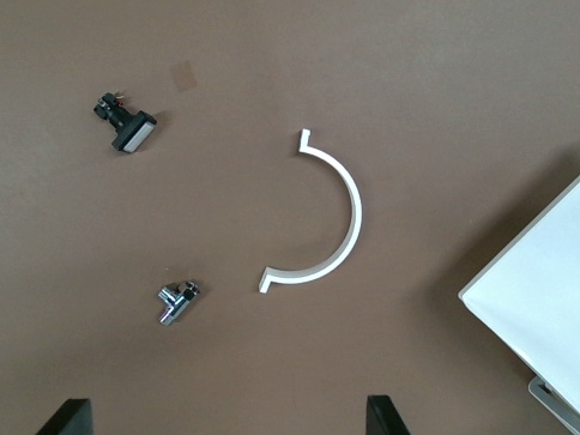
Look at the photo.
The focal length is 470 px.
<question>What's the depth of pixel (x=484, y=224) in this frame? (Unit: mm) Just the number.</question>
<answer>564</answer>
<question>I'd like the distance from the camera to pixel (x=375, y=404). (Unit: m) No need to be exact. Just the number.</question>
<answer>0.15</answer>
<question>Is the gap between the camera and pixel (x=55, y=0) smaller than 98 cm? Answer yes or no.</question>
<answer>Yes.</answer>
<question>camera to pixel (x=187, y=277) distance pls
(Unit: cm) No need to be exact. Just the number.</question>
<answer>55</answer>
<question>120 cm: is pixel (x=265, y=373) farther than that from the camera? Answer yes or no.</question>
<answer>No.</answer>
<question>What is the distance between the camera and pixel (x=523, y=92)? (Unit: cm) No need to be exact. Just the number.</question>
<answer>54</answer>
